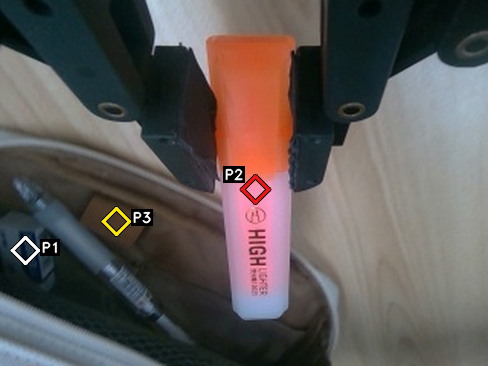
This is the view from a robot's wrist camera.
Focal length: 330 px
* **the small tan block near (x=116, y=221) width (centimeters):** 2.6
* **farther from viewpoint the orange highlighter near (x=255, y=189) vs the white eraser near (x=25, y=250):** white eraser
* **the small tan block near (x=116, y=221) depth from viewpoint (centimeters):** 15.4
